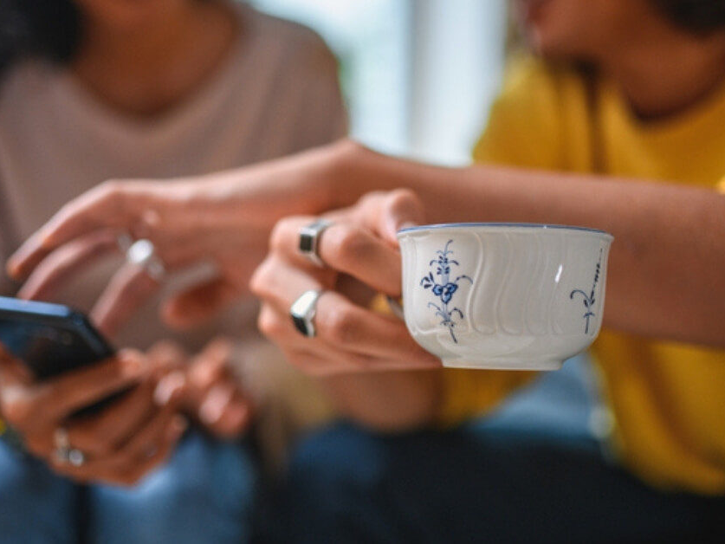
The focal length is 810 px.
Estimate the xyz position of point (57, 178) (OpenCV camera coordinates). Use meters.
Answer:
(-0.26, -0.08, 0.68)

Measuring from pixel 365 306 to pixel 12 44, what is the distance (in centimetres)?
43

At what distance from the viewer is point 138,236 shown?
61cm

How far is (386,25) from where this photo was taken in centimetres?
243

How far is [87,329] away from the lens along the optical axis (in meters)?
0.58

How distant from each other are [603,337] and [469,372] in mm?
164

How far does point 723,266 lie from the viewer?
49cm

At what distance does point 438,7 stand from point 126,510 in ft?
6.65

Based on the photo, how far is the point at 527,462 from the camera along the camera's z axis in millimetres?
929

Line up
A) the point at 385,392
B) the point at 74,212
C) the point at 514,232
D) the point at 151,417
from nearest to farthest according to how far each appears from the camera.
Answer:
1. the point at 514,232
2. the point at 74,212
3. the point at 151,417
4. the point at 385,392

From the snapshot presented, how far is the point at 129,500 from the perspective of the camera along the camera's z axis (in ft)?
2.42

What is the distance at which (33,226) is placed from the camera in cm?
63

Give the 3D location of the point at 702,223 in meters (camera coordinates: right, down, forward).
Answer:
(0.20, -0.03, 0.49)

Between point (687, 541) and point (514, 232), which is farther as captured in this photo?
point (687, 541)

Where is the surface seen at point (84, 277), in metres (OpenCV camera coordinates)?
(-0.23, 0.00, 0.67)

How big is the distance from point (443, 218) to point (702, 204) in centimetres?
15

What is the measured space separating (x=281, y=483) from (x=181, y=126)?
16.3 inches

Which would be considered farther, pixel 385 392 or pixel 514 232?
pixel 385 392

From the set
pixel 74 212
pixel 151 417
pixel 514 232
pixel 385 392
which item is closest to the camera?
pixel 514 232

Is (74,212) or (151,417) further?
(151,417)

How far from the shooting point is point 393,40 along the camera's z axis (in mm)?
2437

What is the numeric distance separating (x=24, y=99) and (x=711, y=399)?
73 centimetres

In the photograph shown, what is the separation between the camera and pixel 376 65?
7.89 ft
